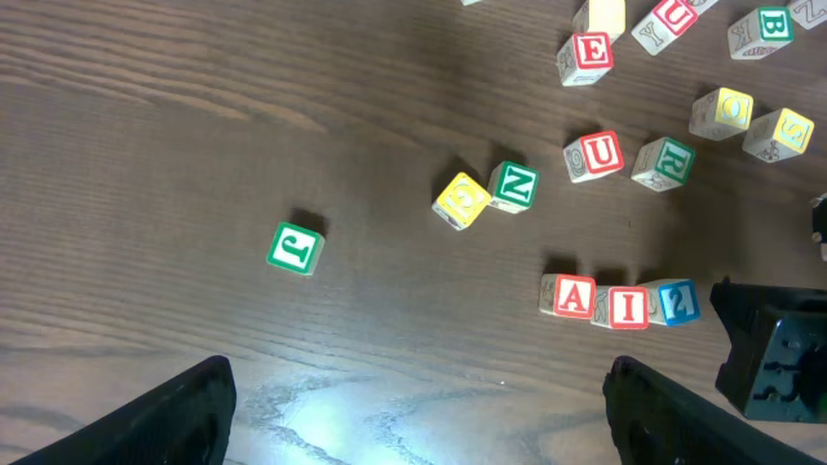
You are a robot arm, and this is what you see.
Set the gripper width for the green-faced wooden cube at <297, 246>: how wide is it, in centimeters? Answer in a sentence.
Edge to edge, the green-faced wooden cube at <297, 246> spans 3 cm.
